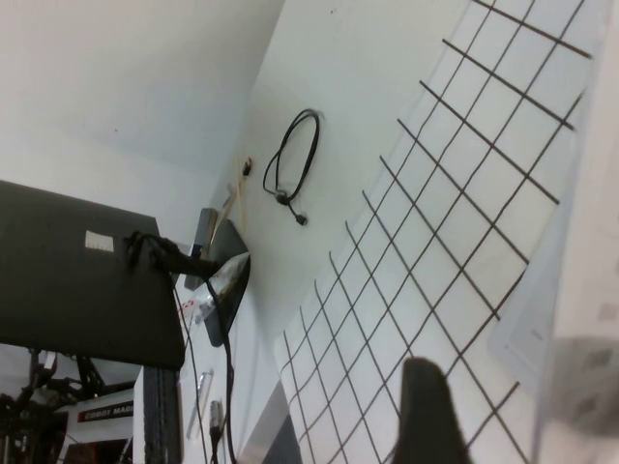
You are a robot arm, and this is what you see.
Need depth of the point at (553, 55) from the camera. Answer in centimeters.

39.3 cm

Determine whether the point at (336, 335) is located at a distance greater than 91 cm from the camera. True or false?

false

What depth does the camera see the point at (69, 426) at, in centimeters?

242.2 cm

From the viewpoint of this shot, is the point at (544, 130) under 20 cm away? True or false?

false

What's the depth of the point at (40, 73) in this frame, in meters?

1.219 m

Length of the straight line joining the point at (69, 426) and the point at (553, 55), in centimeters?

248.5 cm

